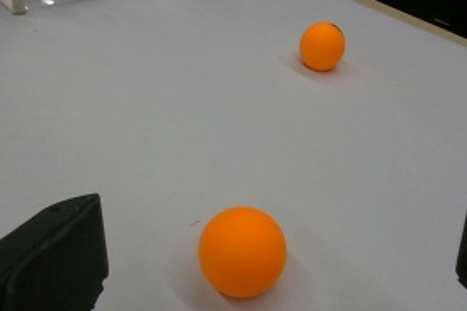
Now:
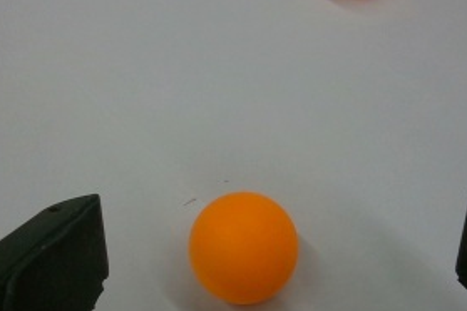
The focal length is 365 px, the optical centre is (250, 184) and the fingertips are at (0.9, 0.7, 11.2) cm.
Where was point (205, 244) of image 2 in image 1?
[212, 247]
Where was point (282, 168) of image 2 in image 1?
[270, 199]
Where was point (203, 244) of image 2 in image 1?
[210, 247]
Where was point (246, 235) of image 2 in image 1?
[247, 236]
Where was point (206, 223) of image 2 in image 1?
[212, 230]
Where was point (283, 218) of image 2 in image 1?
[276, 226]
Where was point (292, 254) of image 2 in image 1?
[284, 254]
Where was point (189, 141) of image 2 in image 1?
[191, 176]
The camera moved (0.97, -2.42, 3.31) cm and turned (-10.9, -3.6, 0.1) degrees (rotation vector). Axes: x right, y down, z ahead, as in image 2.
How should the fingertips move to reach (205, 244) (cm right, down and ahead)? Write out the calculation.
Match in image 1: (212, 247)
Lens distortion: small
Without the rotation = (212, 247) rotated by (10.9, 3.6, -0.1) degrees = (236, 177)
Shift in y = 177 - 244 = -67 px
Pixels from centre = 177 - 184 = -7 px
Depth = (focal length × move down - pixels from centre × move ahead) / shift = (365 × (-2.42) - (-7) × 3.31) / (-67) = (-883.3 - (-23.17)) / (-67) = -860.13 / (-67) = 12.8 cm
Right of the camera = (x - centre x) × depth / focal length = (205 - 250) × 12.8 / 365 = -1.6 cm
Down from the camera = (y - centre y) × depth / focal length = (244 - 184) × 12.8 / 365 = 2.1 cm
Offset = (right, down, depth) - fingertips = (-1.6, 2.1, 12.8) - (0.9, 0.7, 11.2) = (-2.5, 1.4, 1.6) cm
If I closed now, would that point be between the fingertips? no
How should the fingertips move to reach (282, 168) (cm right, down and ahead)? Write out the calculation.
Match in image 1: (270, 199)
Lens distortion: small
Without the rotation = (270, 199) rotated by (10.9, 3.6, -0.1) degrees = (293, 129)
Shift in y = 129 - 168 = -39 px
Pixels from centre = 129 - 184 = -55 px
Depth = (focal length × move down - pixels from centre × move ahead) / shift = (365 × (-2.42) - (-55) × 3.31) / (-39) = (-883.3 - (-182.05)) / (-39) = -701.25 / (-39) = 18.0 cm
Right of the camera = (x - centre x) × depth / focal length = (282 - 250) × 18.0 / 365 = 1.6 cm
Down from the camera = (y - centre y) × depth / focal length = (168 - 184) × 18.0 / 365 = -0.8 cm
Offset = (right, down, depth) - fingertips = (1.6, -0.8, 18.0) - (0.9, 0.7, 11.2) = (0.7, -1.5, 6.8) cm
If I closed now, would that point be between the fingertips? no
